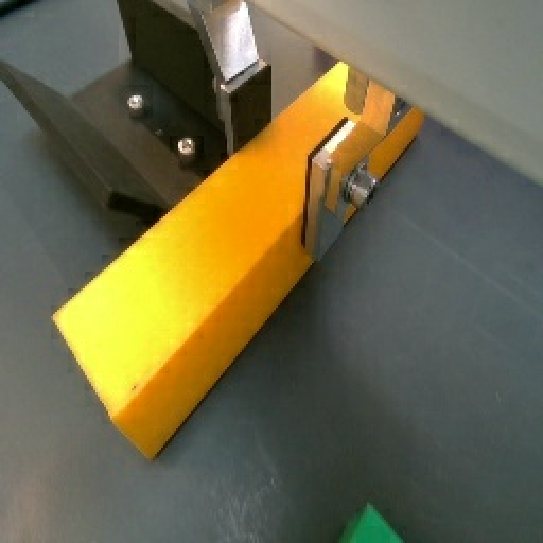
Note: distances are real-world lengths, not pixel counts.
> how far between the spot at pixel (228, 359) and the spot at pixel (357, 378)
Around 5.4 centimetres
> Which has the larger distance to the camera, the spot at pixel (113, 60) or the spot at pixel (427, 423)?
The spot at pixel (113, 60)
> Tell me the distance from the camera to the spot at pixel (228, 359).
Around 13.1 centimetres
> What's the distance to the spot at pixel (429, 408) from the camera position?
Around 13.1 centimetres
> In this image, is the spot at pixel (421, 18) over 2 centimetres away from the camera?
Yes
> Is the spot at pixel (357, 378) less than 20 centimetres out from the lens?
Yes
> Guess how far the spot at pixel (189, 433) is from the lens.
Around 12.9 centimetres
